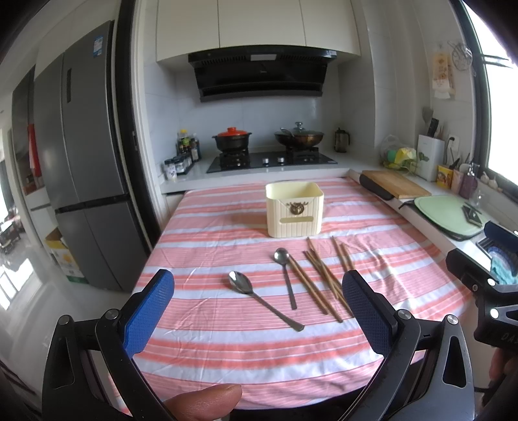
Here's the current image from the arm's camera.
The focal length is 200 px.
Of the pair the cream utensil box at (294, 203) and the fridge, the one farther out is the fridge.
The physical width of the cream utensil box at (294, 203) comes out to 156 mm.
Measured from the camera, the spoon at (238, 279) is 417 mm away.
